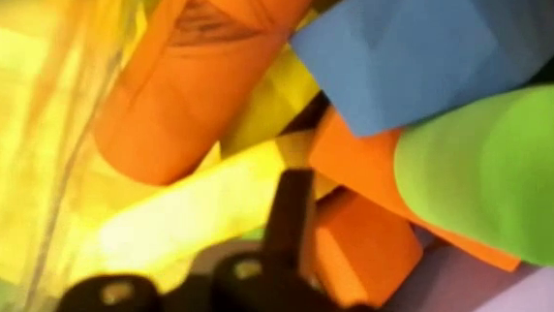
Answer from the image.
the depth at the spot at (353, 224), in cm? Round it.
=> 24
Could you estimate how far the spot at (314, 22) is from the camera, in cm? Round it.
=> 19
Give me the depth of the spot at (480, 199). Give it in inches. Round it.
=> 6
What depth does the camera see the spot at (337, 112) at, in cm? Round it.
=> 21
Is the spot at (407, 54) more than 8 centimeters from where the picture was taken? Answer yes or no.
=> yes
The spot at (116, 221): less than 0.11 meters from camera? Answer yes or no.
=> no
